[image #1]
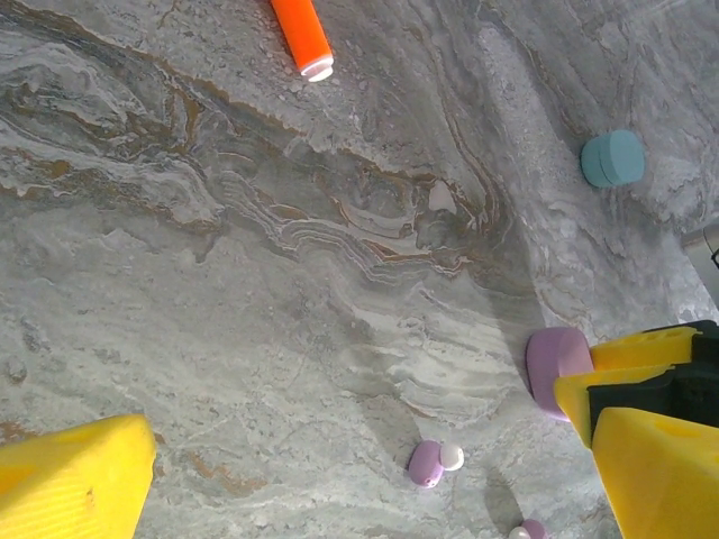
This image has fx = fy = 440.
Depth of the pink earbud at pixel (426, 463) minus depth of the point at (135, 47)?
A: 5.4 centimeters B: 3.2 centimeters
A
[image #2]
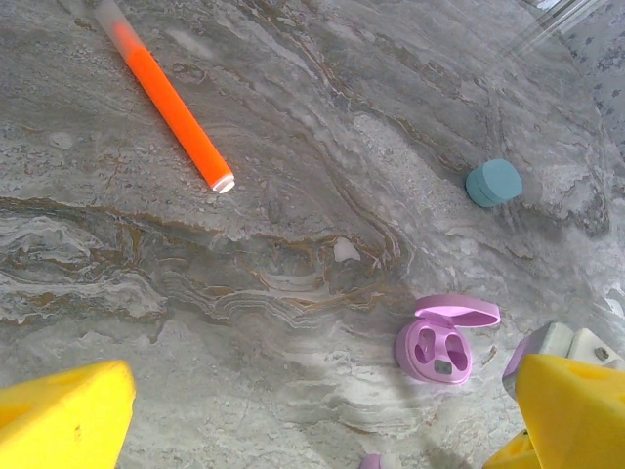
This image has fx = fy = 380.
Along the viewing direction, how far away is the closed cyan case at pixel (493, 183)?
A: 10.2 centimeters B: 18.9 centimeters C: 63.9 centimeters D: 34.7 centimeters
D
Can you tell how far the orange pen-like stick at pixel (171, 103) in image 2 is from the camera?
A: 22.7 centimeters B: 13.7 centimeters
A
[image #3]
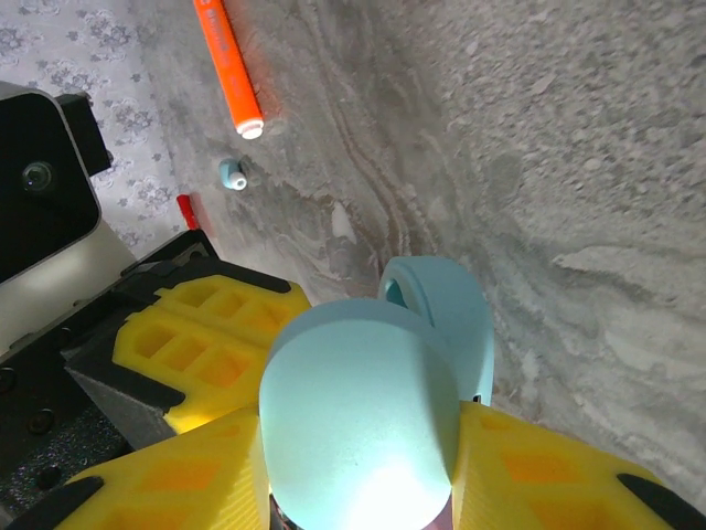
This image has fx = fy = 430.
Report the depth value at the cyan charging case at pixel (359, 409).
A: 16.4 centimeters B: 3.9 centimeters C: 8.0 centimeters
C
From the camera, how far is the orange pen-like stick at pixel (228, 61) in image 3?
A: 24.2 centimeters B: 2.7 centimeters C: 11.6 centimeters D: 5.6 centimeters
A
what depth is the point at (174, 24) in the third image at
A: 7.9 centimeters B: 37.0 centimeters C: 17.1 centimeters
B
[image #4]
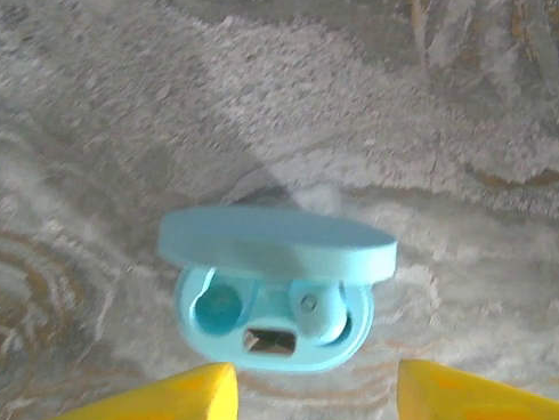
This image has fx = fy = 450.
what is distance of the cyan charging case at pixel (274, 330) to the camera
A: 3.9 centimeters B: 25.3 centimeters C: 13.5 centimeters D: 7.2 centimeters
C
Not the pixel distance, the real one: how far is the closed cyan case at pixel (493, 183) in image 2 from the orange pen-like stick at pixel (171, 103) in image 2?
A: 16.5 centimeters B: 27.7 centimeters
B
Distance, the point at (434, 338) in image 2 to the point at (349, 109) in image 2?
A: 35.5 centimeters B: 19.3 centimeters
B
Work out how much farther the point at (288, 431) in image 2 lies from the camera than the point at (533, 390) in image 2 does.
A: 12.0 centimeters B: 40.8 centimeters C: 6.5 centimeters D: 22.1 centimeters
A
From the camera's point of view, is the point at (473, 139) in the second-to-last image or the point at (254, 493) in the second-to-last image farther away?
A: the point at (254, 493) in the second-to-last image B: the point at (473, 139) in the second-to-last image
B
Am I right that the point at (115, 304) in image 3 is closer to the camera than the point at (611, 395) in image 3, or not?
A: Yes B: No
B
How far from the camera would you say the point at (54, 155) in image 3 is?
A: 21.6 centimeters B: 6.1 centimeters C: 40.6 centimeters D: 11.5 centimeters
D
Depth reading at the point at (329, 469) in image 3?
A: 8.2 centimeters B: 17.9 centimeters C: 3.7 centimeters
A
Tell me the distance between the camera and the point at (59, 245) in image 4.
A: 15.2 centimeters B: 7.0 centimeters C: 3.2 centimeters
A
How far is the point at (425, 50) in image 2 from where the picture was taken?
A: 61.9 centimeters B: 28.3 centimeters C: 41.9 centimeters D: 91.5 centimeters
C
